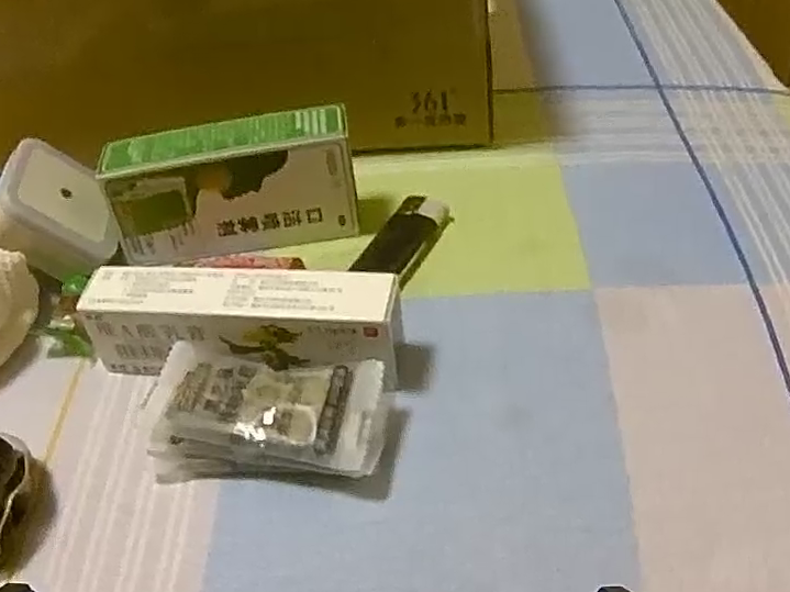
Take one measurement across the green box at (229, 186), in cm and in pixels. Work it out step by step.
Physical size: about 11.1 cm
Edges: (112, 206), (351, 167)
Apparent size = sqrt((351 - 112)^2 + (206 - 167)^2) = 242 px
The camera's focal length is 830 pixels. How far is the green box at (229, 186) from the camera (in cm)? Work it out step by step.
Distance from the camera = focal length * physical size / apparent size = 830 * 11.1 / 242 = 38.1 cm
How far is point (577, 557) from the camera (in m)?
0.261
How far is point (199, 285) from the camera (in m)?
0.319
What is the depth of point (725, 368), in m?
0.300
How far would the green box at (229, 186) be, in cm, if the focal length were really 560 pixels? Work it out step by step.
Distance from the camera = focal length * physical size / apparent size = 560 * 11.1 / 242 = 25.7 cm
